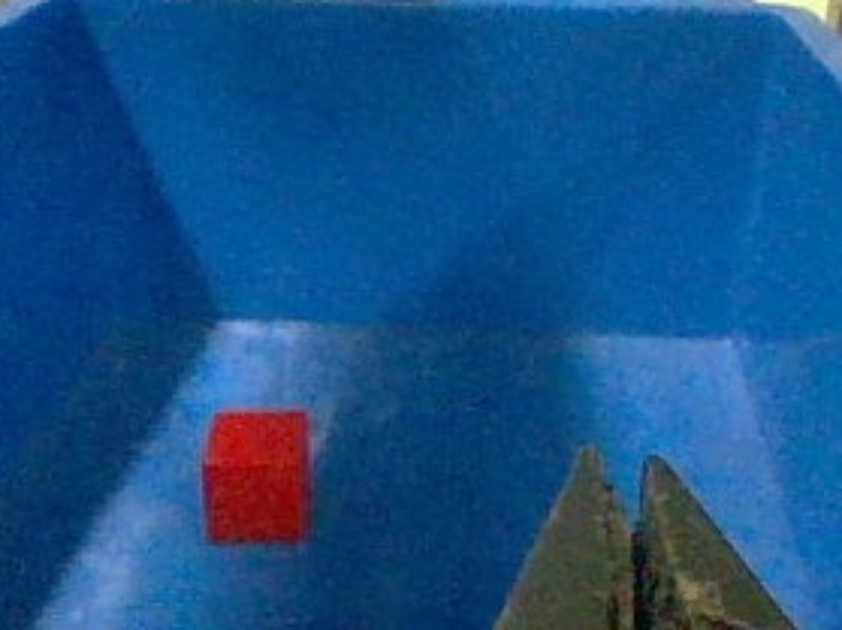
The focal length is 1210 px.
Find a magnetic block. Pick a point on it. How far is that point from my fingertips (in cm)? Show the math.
Where the fingertips would meet: pixel (619, 493), depth ≈ 10.1 cm
Magnetic block: pixel (258, 474), depth ≈ 43.5 cm
Ahead = object depth − fingertip depth = 43.5 − 10.1 = 33.4 cm
Right of the fingertips ≈ -10.1 cm
Down from the fingertips ≈ 6.9 cm
Distance = √(ahead² + right² + down²) = √(33.4² + (-10.1)² + 6.9²) = 35.6 cm
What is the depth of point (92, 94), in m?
0.565
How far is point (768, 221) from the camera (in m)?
0.545
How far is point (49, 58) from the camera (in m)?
0.535
